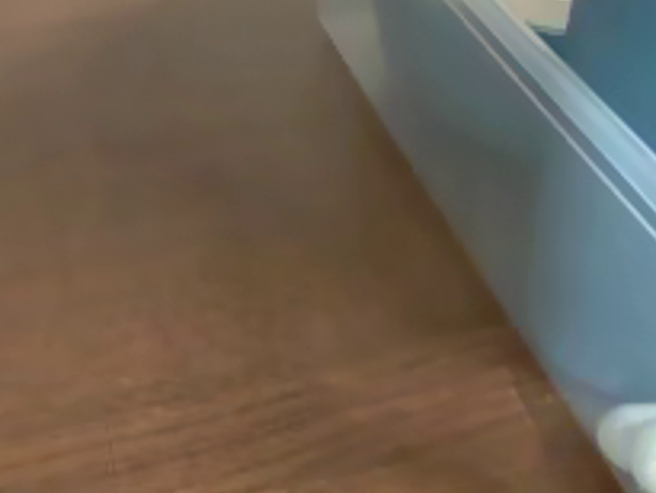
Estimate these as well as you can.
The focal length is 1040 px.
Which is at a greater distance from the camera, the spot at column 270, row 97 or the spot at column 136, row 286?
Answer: The spot at column 270, row 97.
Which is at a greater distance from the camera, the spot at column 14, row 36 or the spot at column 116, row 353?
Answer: The spot at column 14, row 36.
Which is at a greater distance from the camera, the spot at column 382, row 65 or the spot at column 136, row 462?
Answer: The spot at column 382, row 65.
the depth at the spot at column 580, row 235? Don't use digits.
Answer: Twenty-seven centimetres.
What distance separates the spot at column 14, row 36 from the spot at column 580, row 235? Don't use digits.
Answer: Twenty-nine centimetres.
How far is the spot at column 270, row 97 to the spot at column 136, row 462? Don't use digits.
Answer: Nineteen centimetres.
